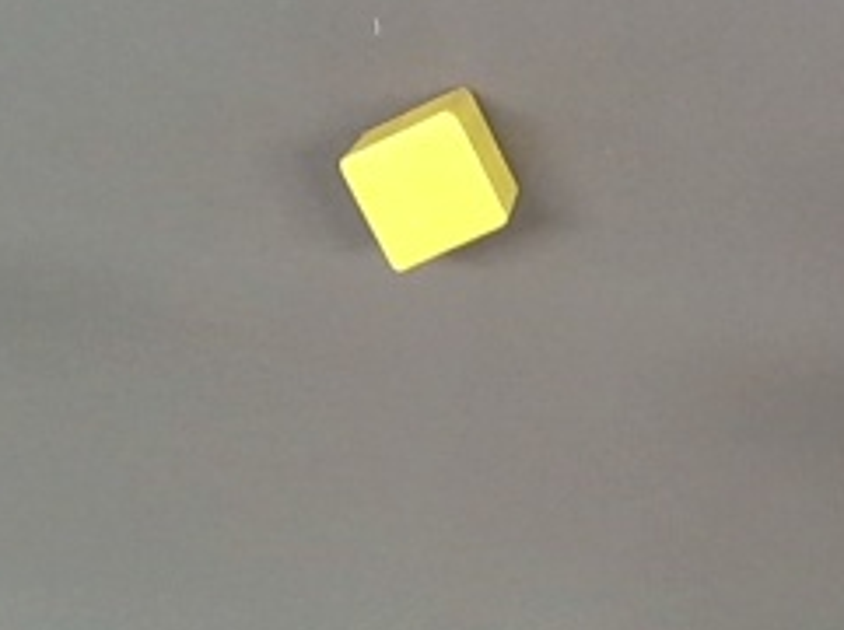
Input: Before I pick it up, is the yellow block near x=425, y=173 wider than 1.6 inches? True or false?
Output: true
